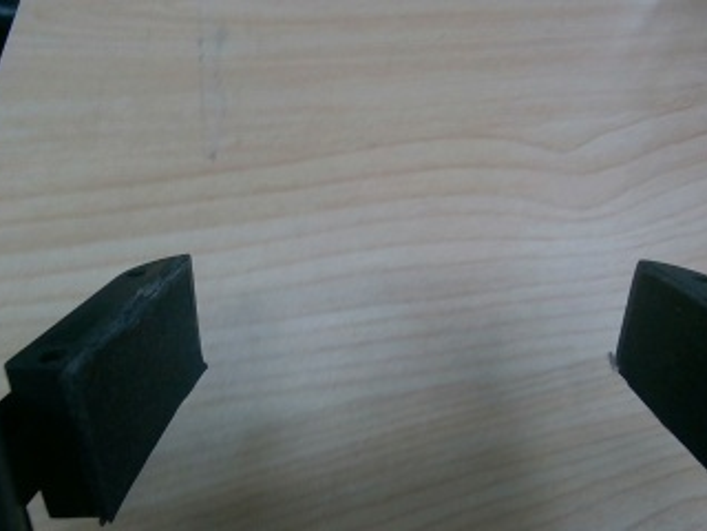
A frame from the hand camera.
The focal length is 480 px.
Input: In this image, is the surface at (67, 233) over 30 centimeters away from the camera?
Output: No.
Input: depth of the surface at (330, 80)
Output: About 18.2 centimeters.
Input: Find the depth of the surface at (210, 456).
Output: About 11.3 centimeters.
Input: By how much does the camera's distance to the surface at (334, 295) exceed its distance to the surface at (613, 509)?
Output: About 2.8 centimeters.
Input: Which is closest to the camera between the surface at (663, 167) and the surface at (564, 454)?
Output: The surface at (564, 454).
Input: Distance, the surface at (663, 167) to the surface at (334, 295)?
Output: About 12.2 centimeters.
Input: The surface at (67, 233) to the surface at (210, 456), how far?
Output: About 8.3 centimeters.
